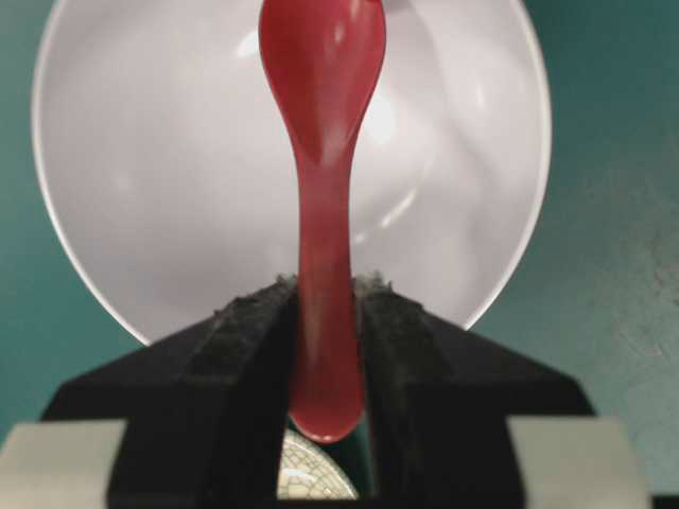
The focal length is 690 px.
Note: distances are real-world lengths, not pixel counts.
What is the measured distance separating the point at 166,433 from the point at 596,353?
9.08 inches

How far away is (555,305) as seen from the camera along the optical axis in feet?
0.89

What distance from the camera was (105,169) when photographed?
0.24 metres

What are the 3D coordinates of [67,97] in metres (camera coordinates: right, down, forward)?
(-0.087, -0.054, 0.223)

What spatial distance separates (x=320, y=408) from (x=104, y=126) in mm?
139

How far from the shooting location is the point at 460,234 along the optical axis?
23.0 centimetres

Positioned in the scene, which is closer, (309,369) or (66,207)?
(309,369)

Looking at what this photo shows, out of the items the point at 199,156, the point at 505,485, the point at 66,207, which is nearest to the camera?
the point at 505,485

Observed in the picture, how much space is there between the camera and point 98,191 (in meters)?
0.24

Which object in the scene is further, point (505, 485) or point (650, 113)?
point (650, 113)

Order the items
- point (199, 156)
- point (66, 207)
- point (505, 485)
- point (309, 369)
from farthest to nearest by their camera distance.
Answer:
1. point (199, 156)
2. point (66, 207)
3. point (309, 369)
4. point (505, 485)

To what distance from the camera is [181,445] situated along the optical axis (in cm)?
7.5

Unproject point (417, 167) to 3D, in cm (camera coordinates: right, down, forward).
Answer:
(3.0, -3.6, 25.5)

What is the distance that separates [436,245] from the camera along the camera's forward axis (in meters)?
0.24

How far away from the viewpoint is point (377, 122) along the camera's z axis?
257 mm

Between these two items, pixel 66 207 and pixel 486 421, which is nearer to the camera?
pixel 486 421

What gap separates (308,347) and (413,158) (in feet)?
0.39

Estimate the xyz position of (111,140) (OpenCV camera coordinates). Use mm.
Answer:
(-79, -44, 244)

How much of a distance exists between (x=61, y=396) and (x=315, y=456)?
0.23m

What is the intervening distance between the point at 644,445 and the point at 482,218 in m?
0.13

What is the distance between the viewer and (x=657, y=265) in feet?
0.84

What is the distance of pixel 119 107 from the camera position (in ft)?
0.80

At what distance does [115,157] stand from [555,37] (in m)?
0.16
